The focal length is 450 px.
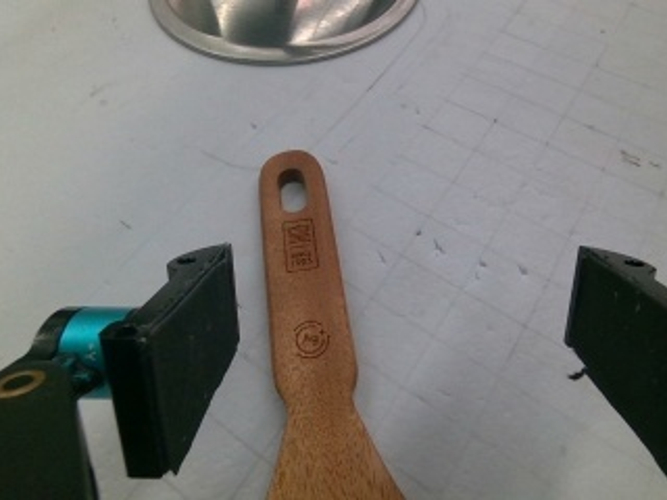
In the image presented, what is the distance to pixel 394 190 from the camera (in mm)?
176

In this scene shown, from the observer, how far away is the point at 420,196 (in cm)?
17.3

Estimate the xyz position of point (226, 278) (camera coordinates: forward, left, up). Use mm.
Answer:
(94, 22, -6)

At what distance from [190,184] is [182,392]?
0.403 feet

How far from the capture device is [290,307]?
14.4 cm

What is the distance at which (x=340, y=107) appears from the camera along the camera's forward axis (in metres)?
0.200

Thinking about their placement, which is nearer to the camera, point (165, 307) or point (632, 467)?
point (165, 307)

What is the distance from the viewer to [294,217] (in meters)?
0.162

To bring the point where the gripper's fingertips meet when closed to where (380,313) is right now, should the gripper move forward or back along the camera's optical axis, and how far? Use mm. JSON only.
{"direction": "forward", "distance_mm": 38}

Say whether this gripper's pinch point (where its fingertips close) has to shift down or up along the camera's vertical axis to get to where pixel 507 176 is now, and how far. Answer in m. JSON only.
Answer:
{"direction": "up", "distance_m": 0.037}

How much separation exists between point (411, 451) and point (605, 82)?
184 millimetres

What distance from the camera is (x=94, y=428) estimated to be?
0.127 meters

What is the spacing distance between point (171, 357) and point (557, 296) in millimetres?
128

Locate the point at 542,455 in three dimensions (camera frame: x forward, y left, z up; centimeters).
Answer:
(12.6, -6.0, -5.9)

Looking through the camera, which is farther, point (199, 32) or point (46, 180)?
point (199, 32)

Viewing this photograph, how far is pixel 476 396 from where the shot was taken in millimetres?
136

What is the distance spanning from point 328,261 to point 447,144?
7.6cm

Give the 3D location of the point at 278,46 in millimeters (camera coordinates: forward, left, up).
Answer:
(216, 26, 97)

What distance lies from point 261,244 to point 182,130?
0.069 m

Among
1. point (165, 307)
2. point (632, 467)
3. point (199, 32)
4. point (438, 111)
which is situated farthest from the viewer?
point (199, 32)

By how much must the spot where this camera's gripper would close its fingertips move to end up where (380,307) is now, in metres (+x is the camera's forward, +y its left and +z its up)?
(0.039, 0.000, -0.012)

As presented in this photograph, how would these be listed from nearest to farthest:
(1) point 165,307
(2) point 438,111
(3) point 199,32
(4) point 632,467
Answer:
(1) point 165,307 → (4) point 632,467 → (2) point 438,111 → (3) point 199,32

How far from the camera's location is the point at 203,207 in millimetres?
176

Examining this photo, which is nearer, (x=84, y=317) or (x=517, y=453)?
(x=84, y=317)

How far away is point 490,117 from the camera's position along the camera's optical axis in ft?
0.631

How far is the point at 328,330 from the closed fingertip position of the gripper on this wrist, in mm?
36

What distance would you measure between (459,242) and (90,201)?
0.142m
